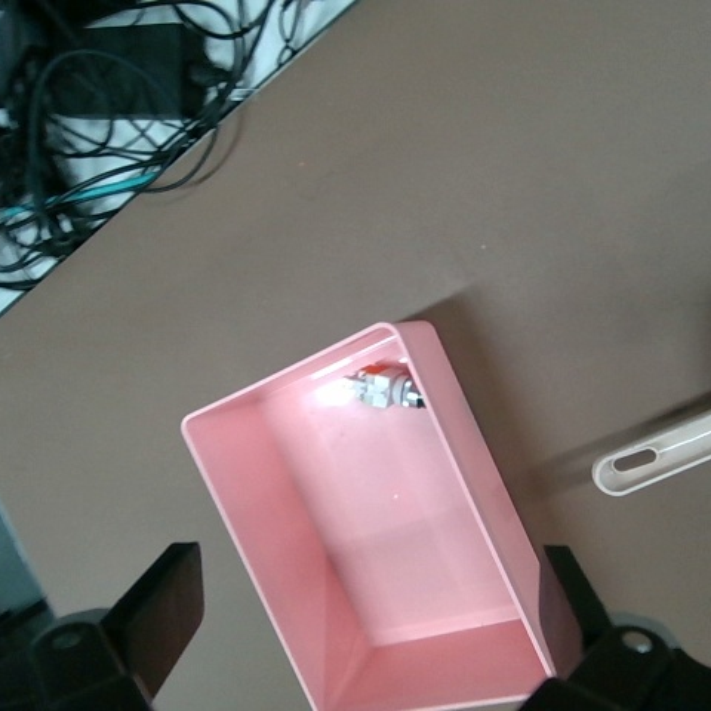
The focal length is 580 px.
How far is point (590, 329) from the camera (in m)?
0.48
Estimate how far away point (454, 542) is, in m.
0.56
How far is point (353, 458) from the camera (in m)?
0.58
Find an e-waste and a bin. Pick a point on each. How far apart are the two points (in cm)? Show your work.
E-waste: at (381, 388), depth ≈ 51.5 cm
Bin: at (262, 519), depth ≈ 56.2 cm
Gap across the image ≈ 17.6 cm
Depth gap = 56.2 − 51.5 = 4.7 cm
Straight-line distance = √(gap across the image² + depth gap²) = √(17.6² + 4.7²) = 18.2 cm
